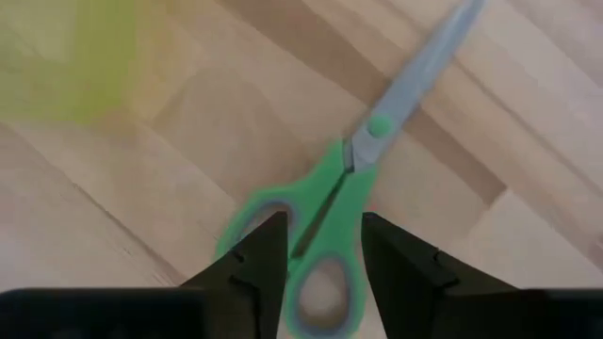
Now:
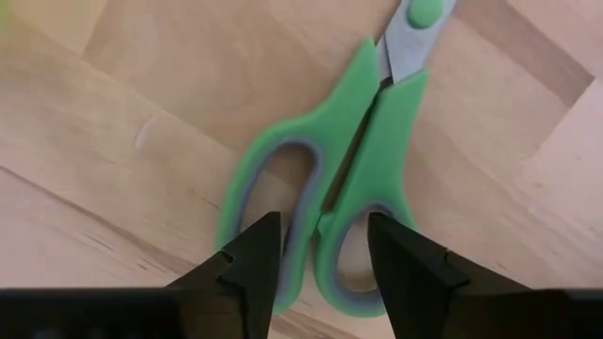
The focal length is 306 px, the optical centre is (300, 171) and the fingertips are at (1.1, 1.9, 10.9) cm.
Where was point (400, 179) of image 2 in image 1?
[352, 240]
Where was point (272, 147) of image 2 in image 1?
[263, 203]
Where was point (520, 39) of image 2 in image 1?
[452, 152]
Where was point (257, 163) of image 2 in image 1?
[251, 212]
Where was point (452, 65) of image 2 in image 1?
[399, 163]
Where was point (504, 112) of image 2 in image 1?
[438, 202]
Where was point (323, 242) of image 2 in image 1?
[289, 281]
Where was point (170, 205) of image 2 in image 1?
[184, 233]
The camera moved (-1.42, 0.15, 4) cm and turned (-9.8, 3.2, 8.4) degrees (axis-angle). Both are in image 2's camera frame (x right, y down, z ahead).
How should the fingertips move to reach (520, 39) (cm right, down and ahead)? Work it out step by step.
Same point in image 1: (452, 152)
Lens distortion: small
Without the rotation = (452, 152) rotated by (9.8, -3.2, -8.4) degrees = (427, 79)
Disparity in x = 427 - 520 = -93 px
Pixels from centre = 427 - 300 = 127 px
Depth = (focal length × move right - pixels from centre × move ahead) / disparity = (306 × (-1.42) - 127 × 4) / (-93) = (-434.52 - 508) / (-93) = -942.52 / (-93) = 10.1 cm
Right of the camera = (x - centre x) × depth / focal length = (520 - 300) × 10.1 / 306 = 7.3 cm
Down from the camera = (y - centre y) × depth / focal length = (39 - 171) × 10.1 / 306 = -4.4 cm
Offset = (right, down, depth) - fingertips = (7.3, -4.4, 10.1) - (1.1, 1.9, 10.9) = (6.2, -6.3, -0.8) cm
Between the fingers? no
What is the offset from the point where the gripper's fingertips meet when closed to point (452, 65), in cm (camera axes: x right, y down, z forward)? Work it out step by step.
Same point in image 1: (399, 163)
Lens distortion: small
Without the rotation = (399, 163) rotated by (9.8, -3.2, -8.4) degrees = (376, 97)
Disparity in x = 376 - 452 = -76 px
Pixels from centre = 376 - 300 = 76 px
Depth = (focal length × move right - pixels from centre × move ahead) / disparity = (306 × (-1.42) - 76 × 4) / (-76) = (-434.52 - 304) / (-76) = -738.52 / (-76) = 9.7 cm
Right of the camera = (x - centre x) × depth / focal length = (452 - 300) × 9.7 / 306 = 4.8 cm
Down from the camera = (y - centre y) × depth / focal length = (65 - 171) × 9.7 / 306 = -3.4 cm
Offset = (right, down, depth) - fingertips = (4.8, -3.4, 9.7) - (1.1, 1.9, 10.9) = (3.7, -5.3, -1.2) cm
Between the fingers? no
